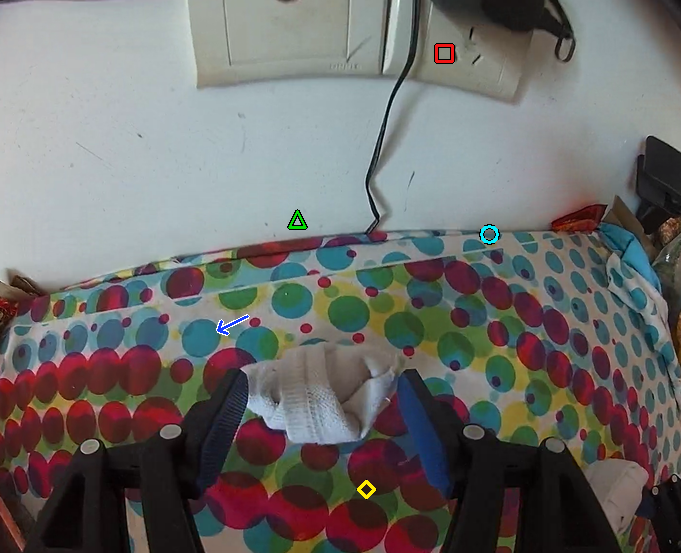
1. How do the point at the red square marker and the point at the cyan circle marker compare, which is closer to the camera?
point at the red square marker
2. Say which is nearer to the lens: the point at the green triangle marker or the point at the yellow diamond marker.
point at the yellow diamond marker
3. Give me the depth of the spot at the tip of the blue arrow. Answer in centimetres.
15.9
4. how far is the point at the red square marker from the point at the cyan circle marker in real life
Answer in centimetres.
15.7
